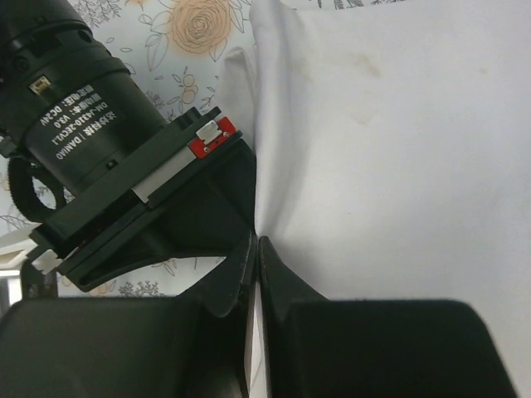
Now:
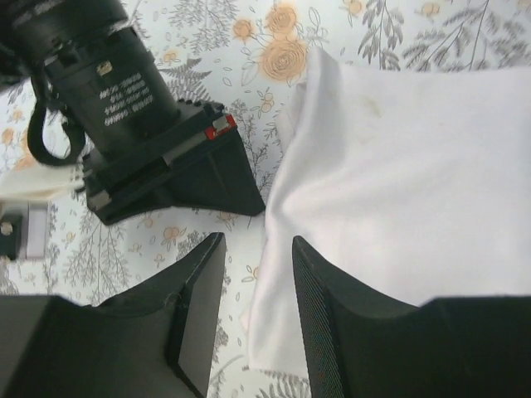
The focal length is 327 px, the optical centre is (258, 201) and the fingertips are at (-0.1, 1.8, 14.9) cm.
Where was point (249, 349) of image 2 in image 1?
out of view
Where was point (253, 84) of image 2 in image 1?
[164, 65]
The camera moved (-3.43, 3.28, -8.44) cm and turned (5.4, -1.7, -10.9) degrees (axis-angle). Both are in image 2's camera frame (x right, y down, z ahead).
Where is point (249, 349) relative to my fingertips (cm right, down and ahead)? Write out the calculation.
In image 1: out of view, so can't triangulate
Estimated depth ≈ 26.5 cm
Right of the camera = (x - centre x) × depth / focal length = (249 - 258) × 26.5 / 327 = -0.7 cm
Down from the camera = (y - centre y) × depth / focal length = (349 - 201) × 26.5 / 327 = 12.0 cm
Offset = (right, down, depth) - fingertips = (-0.7, 12.0, 26.5) - (-0.1, 1.8, 14.9) = (-0.6, 10.2, 11.6) cm
Is that point where the fingertips would close? no
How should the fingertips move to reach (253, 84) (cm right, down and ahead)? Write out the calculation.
In image 1: (164, 65)
Lens distortion: small
Without the rotation = (164, 65) rotated by (-5.4, 1.7, 10.9) degrees = (201, 87)
Shift in x = 201 - 253 = -52 px
Pixels from centre = 201 - 258 = -57 px
Depth = (focal length × move right - pixels from centre × move ahead) / shift = (327 × (-3.43) - (-57) × (-8.44)) / (-52) = (-1121.61 - 481.08) / (-52) = -1602.69 / (-52) = 30.8 cm
Right of the camera ≈ -0.5 cm
Down from the camera ≈ -11.2 cm
Offset = (right, down, depth) - fingertips = (-0.5, -11.2, 30.8) - (-0.1, 1.8, 14.9) = (-0.4, -13.0, 15.9) cm
Is that point where the fingertips would close? no
